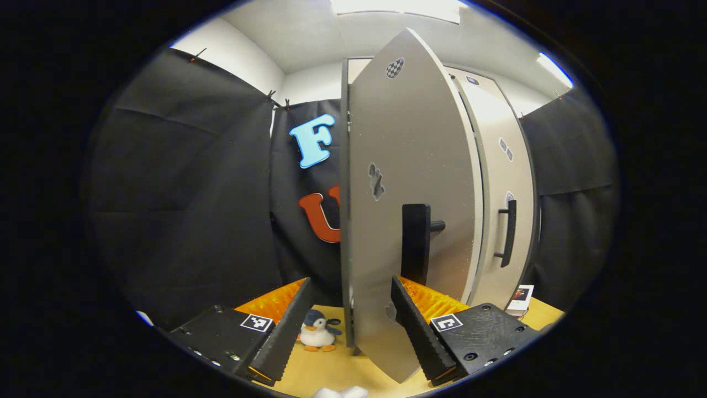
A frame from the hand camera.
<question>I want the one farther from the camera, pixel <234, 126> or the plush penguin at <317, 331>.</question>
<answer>pixel <234, 126></answer>
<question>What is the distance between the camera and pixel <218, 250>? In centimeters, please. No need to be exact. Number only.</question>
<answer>56</answer>
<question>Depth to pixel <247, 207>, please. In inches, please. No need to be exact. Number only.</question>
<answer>29</answer>
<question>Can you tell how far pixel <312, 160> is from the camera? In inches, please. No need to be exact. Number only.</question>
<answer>37</answer>
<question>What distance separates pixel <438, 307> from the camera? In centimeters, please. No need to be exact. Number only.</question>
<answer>9</answer>
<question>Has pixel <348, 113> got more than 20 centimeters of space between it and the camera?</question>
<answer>Yes.</answer>
